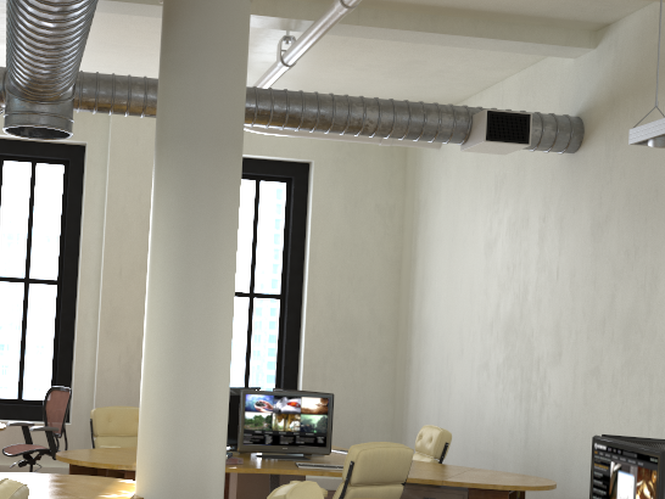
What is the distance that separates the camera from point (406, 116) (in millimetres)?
9207

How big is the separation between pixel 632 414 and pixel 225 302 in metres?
3.86

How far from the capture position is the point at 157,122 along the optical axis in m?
6.27

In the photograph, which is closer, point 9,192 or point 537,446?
point 537,446

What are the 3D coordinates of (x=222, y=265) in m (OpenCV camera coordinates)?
(-0.63, 0.09, 6.14)

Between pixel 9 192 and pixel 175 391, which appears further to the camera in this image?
pixel 9 192

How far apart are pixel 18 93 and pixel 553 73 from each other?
5001mm

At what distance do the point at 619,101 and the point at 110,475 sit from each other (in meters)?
5.00

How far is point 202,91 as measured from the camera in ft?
20.2

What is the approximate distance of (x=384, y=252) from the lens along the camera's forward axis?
44.1 ft

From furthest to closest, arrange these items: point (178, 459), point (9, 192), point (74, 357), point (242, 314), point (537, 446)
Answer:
1. point (242, 314)
2. point (9, 192)
3. point (74, 357)
4. point (537, 446)
5. point (178, 459)

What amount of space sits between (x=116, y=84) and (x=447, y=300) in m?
4.97

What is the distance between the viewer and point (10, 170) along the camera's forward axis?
18.8m

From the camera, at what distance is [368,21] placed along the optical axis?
9054mm

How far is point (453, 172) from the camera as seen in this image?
1223 cm

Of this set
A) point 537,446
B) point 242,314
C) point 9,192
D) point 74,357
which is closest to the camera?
point 537,446

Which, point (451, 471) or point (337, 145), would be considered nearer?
point (451, 471)

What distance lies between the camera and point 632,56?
9074 millimetres

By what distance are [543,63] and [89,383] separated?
235 inches

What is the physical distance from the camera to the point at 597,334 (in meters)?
9.16

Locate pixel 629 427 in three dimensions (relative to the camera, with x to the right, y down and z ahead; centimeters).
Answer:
(222, 137, 862)

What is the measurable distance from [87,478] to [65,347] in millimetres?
6007

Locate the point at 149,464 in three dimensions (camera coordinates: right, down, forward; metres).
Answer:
(-1.03, 1.22, 5.98)
